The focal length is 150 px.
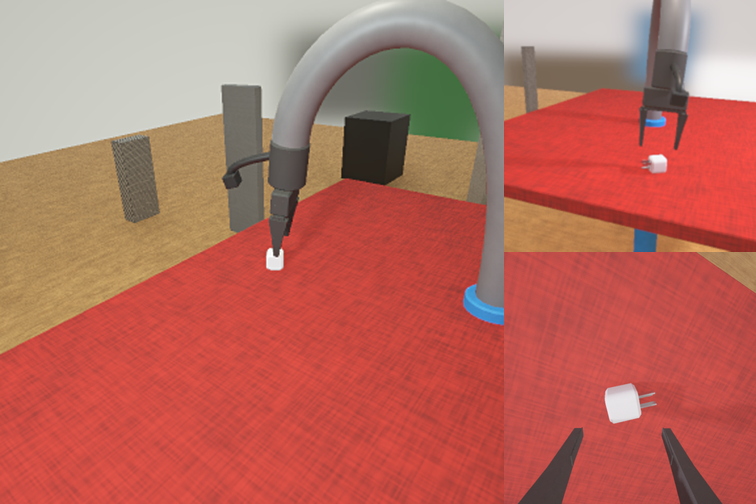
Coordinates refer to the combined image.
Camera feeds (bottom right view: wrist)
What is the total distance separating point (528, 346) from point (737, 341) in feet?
0.746

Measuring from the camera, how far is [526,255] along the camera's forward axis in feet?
0.414

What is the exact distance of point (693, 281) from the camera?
14.8 centimetres

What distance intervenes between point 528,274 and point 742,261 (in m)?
1.159

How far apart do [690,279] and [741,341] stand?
94 millimetres

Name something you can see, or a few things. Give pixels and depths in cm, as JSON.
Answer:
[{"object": "plug", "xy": [625, 403], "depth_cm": 14.0}]

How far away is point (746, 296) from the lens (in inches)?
6.27

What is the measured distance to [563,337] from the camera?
5.81 inches

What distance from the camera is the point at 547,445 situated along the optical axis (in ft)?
0.587

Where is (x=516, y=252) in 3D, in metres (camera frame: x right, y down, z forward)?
(-0.095, -0.105, 0.125)

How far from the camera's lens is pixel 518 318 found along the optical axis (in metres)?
0.138

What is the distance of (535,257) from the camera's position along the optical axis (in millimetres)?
127

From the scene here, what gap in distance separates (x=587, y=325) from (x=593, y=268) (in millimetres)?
50

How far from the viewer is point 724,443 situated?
215mm

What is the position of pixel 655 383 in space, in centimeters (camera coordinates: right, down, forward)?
(3.0, 0.6, 17.4)
